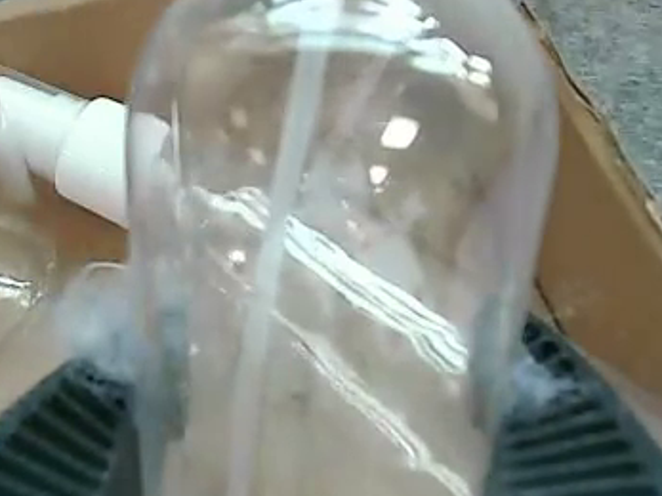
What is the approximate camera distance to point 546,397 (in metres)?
0.10

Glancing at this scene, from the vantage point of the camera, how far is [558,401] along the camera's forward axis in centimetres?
10.2

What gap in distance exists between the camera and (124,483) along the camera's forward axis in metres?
0.10

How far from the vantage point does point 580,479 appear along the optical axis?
0.303 ft

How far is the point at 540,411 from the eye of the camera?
0.10m

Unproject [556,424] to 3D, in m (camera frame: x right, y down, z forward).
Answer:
(0.024, 0.019, 0.099)

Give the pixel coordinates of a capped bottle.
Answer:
(338, 186)

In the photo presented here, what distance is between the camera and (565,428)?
0.323ft

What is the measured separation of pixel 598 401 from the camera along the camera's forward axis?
0.327 feet

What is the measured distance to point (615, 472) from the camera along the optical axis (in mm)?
92
